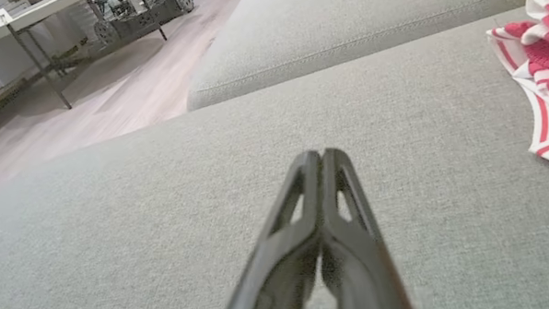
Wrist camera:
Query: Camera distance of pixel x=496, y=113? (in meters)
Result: 0.292 m
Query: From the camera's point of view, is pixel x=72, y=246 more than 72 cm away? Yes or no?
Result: no
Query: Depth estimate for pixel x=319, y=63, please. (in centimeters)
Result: 62.6 cm
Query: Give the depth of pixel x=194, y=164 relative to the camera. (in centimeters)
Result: 41.8 cm
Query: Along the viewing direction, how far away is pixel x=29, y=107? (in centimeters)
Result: 242.9 cm
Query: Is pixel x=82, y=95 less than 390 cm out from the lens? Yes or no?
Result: yes
